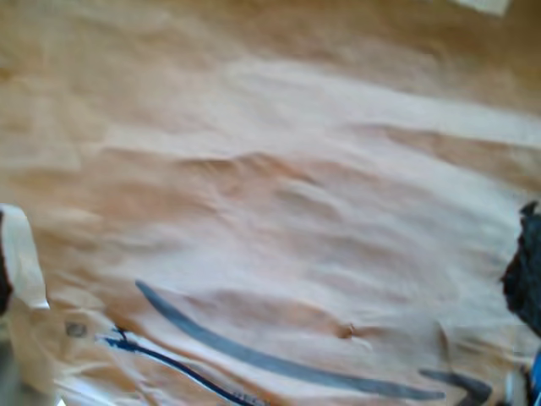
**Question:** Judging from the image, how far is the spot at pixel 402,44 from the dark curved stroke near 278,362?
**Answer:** About 283 millimeters

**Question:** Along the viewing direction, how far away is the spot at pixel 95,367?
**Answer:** About 487 millimeters

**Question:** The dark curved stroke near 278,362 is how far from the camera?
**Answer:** About 412 millimeters

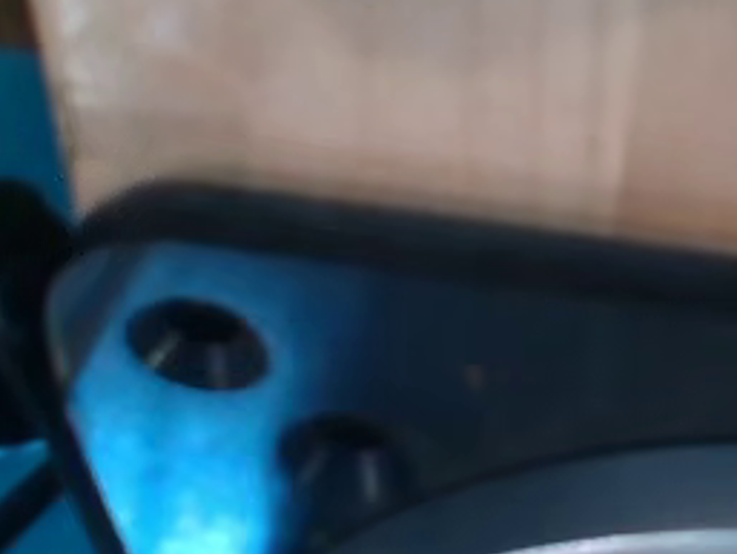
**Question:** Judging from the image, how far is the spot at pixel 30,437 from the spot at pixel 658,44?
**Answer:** About 70 millimeters

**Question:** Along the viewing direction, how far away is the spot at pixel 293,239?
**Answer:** About 139 millimeters

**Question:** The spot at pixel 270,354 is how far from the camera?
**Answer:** About 147 millimeters

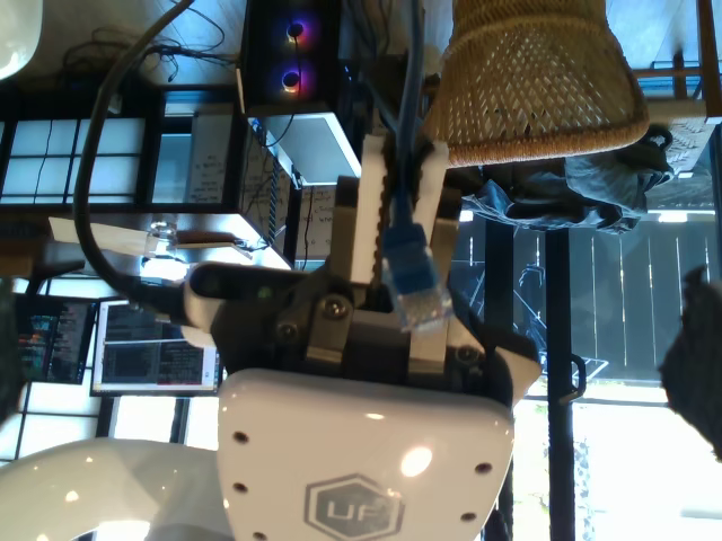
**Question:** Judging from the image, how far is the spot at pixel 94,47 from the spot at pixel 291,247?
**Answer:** About 966 millimeters

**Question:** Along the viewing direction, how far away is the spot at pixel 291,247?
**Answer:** About 2320 millimeters

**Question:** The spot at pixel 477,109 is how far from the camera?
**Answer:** About 1452 millimeters

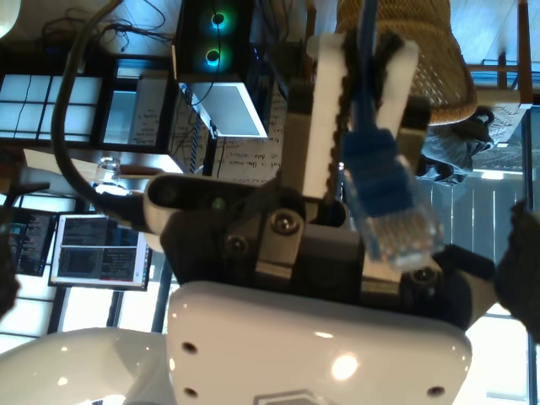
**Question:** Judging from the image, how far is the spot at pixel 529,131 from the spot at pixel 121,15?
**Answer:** About 2009 millimeters

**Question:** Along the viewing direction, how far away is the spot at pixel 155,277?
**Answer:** About 2624 millimeters

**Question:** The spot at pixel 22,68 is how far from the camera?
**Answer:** About 2664 millimeters

